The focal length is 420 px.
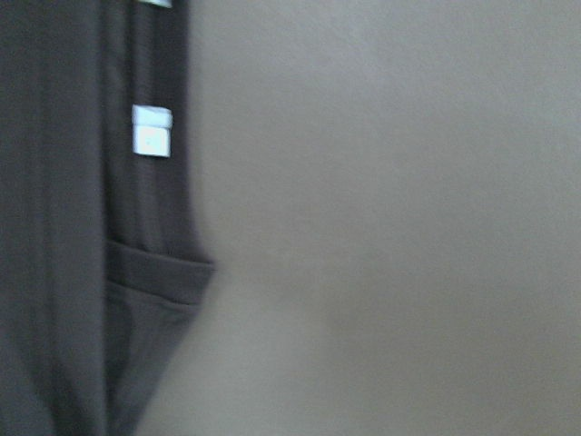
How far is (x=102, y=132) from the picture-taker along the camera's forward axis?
0.540 feet

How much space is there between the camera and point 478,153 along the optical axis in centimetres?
19.8

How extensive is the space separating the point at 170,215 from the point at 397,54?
4.78 inches

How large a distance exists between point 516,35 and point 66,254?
0.220m

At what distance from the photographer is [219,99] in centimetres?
17.5

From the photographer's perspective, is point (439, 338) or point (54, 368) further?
point (439, 338)

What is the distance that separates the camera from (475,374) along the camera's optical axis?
0.208 metres

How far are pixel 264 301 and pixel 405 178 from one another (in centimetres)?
8.5

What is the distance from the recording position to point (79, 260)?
166 mm

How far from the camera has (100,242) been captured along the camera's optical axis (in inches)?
6.51

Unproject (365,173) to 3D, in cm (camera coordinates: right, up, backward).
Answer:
(3.3, 1.9, -18.9)

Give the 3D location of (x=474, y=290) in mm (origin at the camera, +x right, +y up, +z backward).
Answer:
(89, -36, -204)

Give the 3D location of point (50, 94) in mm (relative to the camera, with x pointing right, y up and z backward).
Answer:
(-91, 46, -157)

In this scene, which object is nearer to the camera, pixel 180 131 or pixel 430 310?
pixel 180 131

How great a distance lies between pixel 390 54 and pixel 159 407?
0.605 feet

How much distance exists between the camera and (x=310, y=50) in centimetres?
18.0

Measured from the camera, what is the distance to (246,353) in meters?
0.186

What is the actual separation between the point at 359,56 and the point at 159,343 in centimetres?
15.1

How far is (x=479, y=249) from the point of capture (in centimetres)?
20.2

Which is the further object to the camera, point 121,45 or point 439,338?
point 439,338

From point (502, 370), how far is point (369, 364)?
0.233 feet
